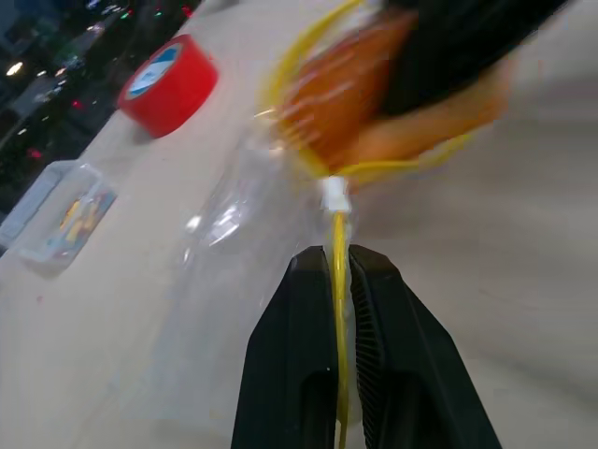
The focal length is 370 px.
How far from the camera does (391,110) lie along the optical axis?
117mm

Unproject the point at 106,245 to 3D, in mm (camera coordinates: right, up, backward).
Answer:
(-178, -16, -336)

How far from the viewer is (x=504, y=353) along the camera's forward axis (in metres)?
0.11

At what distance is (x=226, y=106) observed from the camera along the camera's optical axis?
35.0cm

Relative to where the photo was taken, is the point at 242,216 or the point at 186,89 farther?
the point at 186,89

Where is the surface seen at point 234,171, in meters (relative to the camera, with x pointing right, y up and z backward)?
(-0.047, 0.041, -0.269)

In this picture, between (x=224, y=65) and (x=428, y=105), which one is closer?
(x=428, y=105)

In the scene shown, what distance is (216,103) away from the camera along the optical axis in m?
0.37

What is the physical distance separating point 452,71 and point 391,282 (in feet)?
0.23

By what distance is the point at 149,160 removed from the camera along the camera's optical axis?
15.24 inches

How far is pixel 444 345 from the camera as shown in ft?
0.21

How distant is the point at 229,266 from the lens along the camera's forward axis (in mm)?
214

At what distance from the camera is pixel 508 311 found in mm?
119

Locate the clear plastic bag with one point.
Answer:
[225, 243]

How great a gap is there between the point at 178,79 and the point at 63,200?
0.660ft

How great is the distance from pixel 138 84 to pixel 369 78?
364mm

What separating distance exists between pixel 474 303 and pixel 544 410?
36mm

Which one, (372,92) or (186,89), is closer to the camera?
(372,92)
